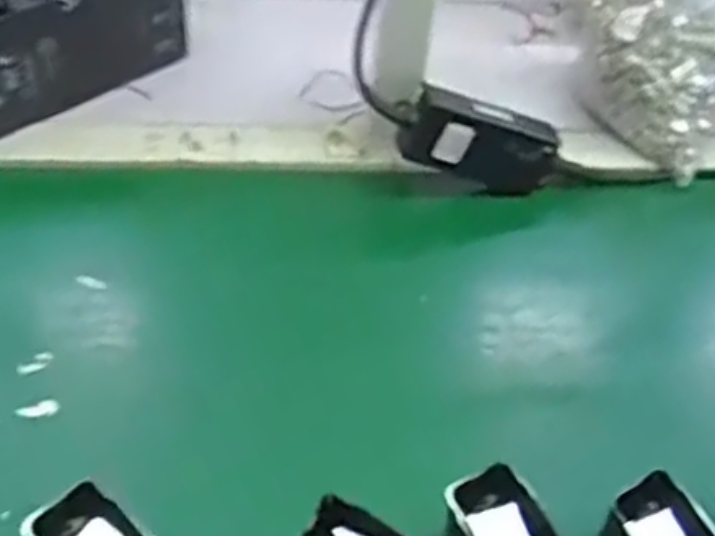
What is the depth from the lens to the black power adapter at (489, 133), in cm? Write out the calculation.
Edges: (408, 120), (553, 169)
Real span across the view ≈ 11.3 cm
Span in the image = sqrt((553 - 408)^2 + (169 - 120)^2) = 153 px
Focal length ≈ 1000 px
Depth = focal length * real span / span in the image = 1000 * 11.3 / 153 = 73.9 cm
